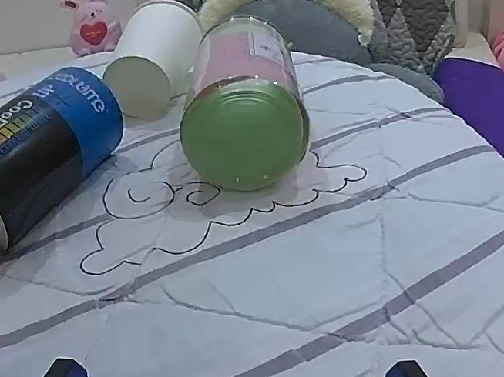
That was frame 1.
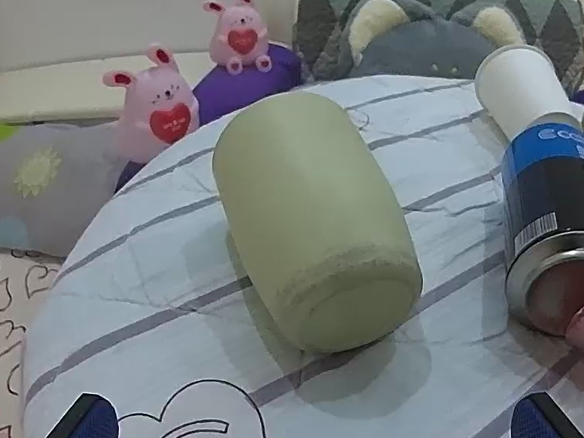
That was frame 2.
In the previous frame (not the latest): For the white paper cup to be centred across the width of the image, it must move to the right.
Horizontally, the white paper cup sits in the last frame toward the right.
